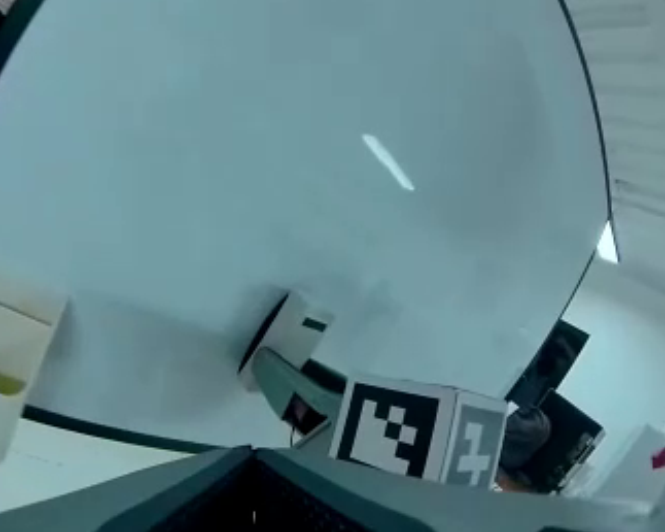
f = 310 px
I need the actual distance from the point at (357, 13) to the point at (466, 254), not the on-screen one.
Roughly 32.8 cm.
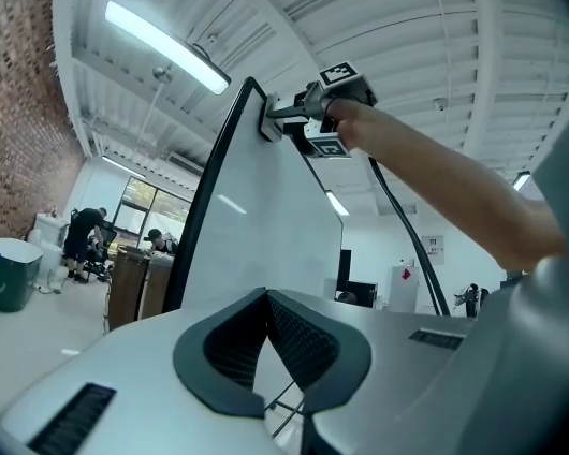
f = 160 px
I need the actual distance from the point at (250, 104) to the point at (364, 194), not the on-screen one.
Roughly 336.2 cm.
